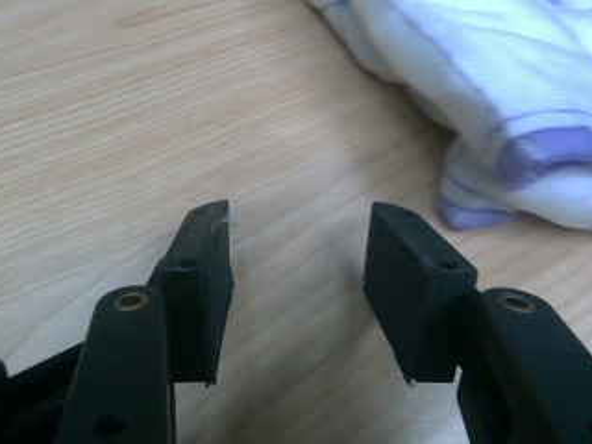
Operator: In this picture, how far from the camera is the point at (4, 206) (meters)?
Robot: approximately 0.113 meters
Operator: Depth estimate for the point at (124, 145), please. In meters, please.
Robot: approximately 0.126 meters
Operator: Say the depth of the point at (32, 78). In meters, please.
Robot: approximately 0.136 meters
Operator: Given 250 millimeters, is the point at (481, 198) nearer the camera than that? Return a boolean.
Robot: true
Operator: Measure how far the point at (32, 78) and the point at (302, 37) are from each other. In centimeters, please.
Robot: approximately 10.0 centimeters
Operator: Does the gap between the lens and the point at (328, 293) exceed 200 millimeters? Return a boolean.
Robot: false
